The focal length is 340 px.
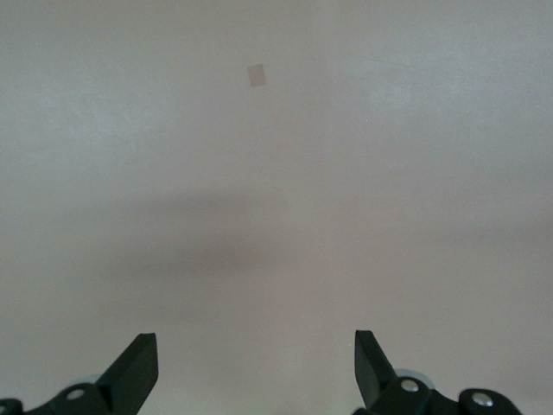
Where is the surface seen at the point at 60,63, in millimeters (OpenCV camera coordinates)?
(-336, -226, 508)

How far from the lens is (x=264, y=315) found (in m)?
0.58

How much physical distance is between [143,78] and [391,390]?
534 mm

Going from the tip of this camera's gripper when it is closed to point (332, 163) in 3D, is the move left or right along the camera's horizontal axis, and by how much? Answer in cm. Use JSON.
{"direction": "right", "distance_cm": 9.2}

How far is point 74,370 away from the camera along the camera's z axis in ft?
2.10

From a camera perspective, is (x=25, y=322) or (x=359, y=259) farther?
(x=25, y=322)

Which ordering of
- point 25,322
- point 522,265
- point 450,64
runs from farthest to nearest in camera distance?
1. point 25,322
2. point 522,265
3. point 450,64

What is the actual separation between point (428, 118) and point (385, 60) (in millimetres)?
103

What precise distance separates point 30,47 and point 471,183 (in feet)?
2.30

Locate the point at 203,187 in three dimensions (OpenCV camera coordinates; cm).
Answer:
(-12.2, -3.9, 53.9)

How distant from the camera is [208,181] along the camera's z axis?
53.6cm

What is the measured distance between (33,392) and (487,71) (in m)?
0.98

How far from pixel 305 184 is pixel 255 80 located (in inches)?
6.79

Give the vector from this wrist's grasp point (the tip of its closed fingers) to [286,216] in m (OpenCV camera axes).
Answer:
(0.022, -0.054, 0.376)

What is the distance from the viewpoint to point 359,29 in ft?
1.53

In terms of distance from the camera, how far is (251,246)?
0.56 meters

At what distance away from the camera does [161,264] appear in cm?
57.5

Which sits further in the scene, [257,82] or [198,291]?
[198,291]

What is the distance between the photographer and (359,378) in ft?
0.46

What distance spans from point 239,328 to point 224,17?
0.50 metres

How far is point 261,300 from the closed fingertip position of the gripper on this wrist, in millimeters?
423

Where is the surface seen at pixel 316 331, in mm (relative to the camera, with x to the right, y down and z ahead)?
(65, 209, 582)

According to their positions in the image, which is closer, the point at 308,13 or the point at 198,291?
the point at 308,13

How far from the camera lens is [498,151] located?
48.9 centimetres

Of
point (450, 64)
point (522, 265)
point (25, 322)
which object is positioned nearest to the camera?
point (450, 64)

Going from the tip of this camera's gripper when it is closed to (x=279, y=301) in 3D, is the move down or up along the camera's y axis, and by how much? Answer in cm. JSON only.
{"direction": "down", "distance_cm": 9.2}

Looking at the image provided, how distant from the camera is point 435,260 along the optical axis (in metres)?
0.54
